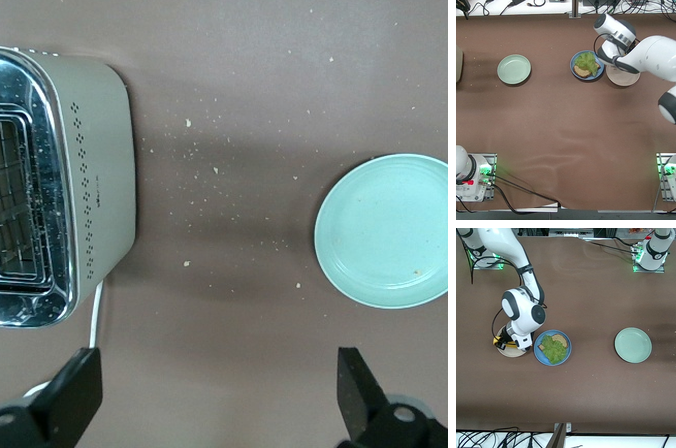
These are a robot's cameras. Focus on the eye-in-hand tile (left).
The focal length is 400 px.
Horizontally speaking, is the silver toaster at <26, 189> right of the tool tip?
no
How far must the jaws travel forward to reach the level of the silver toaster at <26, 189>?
6.7 inches
